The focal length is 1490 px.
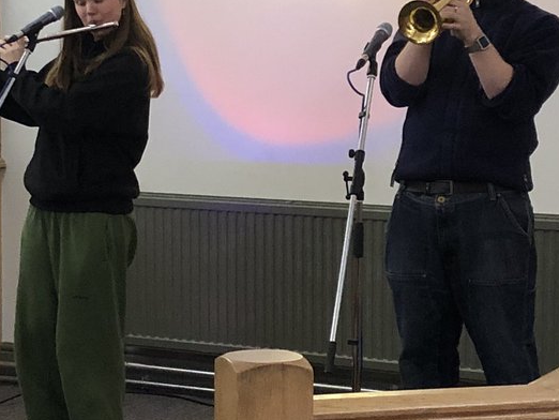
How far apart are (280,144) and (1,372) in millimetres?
1435

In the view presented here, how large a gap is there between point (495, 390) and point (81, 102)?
2.55 m

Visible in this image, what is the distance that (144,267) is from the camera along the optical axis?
551cm

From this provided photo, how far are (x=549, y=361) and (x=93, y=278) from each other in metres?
1.63

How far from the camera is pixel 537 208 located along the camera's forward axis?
489 centimetres

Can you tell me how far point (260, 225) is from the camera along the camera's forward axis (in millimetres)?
5297

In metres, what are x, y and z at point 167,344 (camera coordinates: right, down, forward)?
(-0.41, 0.49, 5.48)

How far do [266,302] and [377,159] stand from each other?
655 millimetres

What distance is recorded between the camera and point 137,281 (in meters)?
5.53

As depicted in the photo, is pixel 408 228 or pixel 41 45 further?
pixel 41 45

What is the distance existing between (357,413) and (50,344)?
2.83 meters

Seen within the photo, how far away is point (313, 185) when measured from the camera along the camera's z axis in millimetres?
5253

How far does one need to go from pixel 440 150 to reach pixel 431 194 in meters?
0.11

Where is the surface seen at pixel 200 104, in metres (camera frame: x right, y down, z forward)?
(-0.29, -0.38, 5.43)

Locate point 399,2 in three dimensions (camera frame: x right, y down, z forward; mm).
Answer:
(404, -696, 5044)

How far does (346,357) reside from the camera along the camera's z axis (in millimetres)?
5142

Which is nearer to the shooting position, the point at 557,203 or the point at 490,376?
the point at 490,376

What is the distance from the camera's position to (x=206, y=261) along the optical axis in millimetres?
5391

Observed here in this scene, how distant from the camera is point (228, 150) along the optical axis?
17.7ft

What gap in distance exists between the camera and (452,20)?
3234 mm

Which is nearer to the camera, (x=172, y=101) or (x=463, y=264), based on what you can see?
(x=463, y=264)
